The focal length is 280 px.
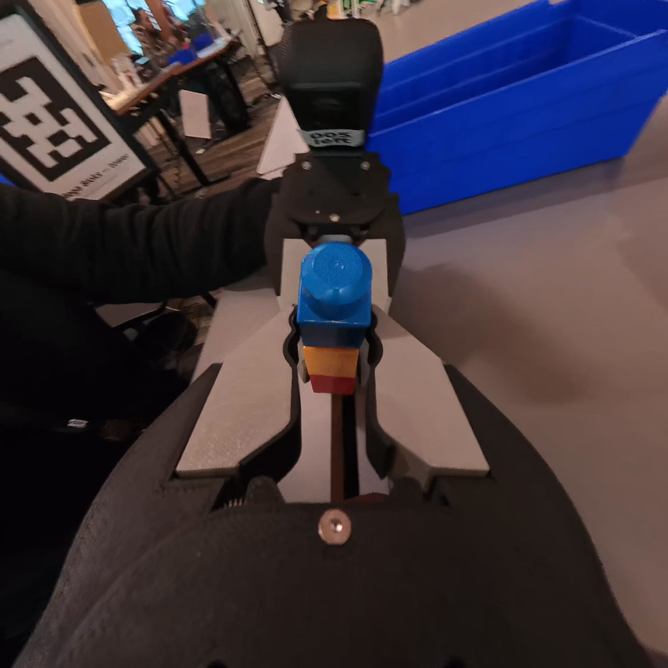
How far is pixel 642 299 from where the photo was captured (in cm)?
20.5

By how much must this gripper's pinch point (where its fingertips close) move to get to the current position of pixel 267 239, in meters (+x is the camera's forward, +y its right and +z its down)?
(0.044, -0.046, -0.051)

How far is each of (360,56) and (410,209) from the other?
0.786ft

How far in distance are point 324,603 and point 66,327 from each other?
0.459 m

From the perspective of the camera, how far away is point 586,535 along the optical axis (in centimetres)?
5.2

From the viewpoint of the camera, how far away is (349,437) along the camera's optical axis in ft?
0.710

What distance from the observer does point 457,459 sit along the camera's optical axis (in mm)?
65

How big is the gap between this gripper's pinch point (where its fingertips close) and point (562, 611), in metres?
0.129

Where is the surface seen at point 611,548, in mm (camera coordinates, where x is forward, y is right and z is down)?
(142, 140, 108)

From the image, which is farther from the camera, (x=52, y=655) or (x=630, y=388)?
(x=630, y=388)

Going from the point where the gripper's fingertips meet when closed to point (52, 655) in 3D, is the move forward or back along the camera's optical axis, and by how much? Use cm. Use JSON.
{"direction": "back", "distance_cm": 11.3}

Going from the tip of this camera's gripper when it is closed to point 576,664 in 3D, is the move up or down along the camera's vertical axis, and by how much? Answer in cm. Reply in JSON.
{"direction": "down", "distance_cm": 5.8}

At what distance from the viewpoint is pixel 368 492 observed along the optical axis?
0.189m

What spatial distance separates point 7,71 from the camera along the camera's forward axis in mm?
493

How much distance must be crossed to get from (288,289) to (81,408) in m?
0.347

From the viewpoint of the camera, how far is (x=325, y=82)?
117 mm

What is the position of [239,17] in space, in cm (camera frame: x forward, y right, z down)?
(440.4, -148.4, -497.8)

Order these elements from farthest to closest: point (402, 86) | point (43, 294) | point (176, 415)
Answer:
point (402, 86), point (43, 294), point (176, 415)

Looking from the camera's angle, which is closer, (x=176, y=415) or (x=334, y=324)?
(x=176, y=415)

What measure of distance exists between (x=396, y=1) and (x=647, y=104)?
4.088 feet

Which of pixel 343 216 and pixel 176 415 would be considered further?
pixel 343 216

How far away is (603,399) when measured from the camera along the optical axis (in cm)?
17.8

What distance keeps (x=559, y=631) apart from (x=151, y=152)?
5.577 meters

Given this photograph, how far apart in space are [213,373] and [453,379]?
76mm

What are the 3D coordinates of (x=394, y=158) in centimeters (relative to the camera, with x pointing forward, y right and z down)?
(28.0, 6.0, -17.6)

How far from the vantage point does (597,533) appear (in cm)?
14.6

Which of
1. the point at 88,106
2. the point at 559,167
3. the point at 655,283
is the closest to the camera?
the point at 655,283
